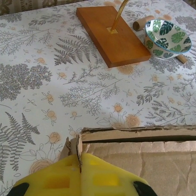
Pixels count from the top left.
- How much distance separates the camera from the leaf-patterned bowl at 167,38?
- I'd say 449 millimeters.
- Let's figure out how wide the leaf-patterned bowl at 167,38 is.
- Just about 119 millimeters.
